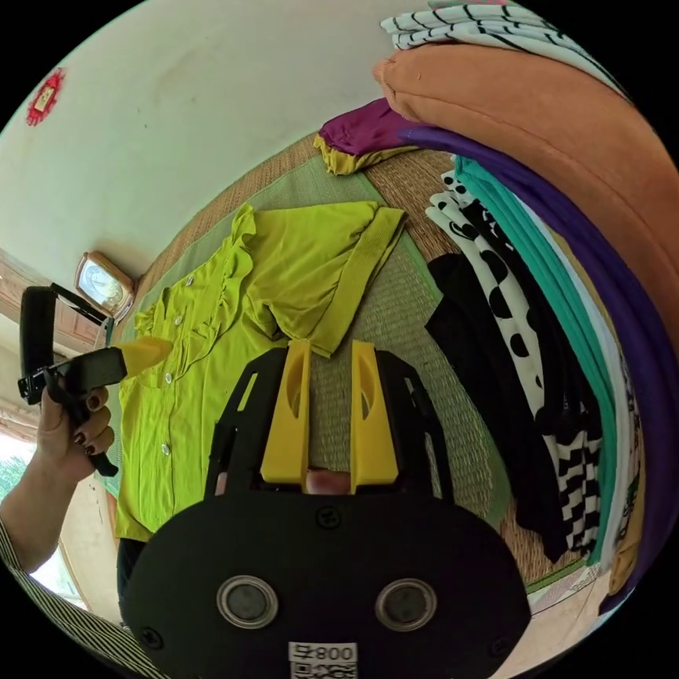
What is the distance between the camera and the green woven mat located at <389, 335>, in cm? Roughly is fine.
17 cm from the camera.
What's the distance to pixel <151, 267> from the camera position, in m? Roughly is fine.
The camera is 0.67 m from pixel <151, 267>.
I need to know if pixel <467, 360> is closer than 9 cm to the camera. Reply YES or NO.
NO
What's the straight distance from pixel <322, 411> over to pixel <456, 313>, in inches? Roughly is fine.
It's about 5 in.
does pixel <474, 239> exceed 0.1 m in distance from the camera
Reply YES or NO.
YES
